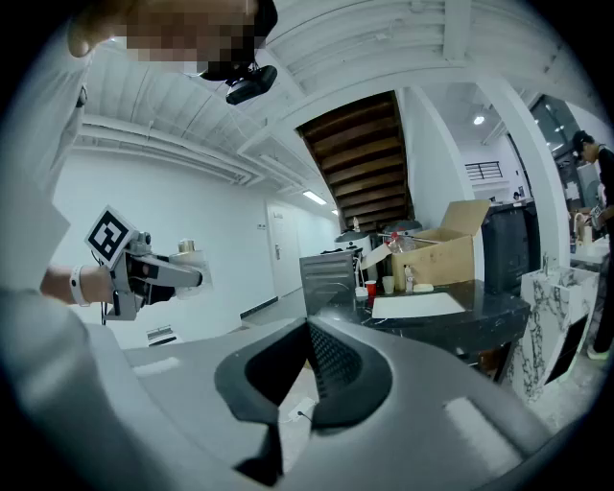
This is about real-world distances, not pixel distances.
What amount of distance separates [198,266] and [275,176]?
2891 mm

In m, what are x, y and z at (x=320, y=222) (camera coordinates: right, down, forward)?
(0.528, -0.773, 5.093)

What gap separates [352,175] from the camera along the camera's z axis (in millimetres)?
2055

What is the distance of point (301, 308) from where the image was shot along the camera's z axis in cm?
239.6

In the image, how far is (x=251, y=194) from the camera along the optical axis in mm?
2587

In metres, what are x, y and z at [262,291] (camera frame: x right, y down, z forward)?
(-0.793, 0.845, 2.511)

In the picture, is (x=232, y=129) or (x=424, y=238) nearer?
(x=424, y=238)

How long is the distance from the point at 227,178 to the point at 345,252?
2110 mm

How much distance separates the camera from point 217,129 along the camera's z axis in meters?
1.406

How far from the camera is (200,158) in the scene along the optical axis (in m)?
1.439

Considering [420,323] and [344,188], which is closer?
[420,323]

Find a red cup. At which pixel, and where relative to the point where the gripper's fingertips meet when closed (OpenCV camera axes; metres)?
[371,287], offset (0.438, 0.227, 0.777)

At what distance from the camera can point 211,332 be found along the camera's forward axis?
5.213ft

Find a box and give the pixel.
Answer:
[451,254]

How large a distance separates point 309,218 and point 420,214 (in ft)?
9.850

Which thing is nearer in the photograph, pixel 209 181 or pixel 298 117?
pixel 298 117

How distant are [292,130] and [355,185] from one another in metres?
1.305

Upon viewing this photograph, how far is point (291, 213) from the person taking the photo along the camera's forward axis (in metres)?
3.618

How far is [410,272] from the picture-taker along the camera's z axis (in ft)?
2.571
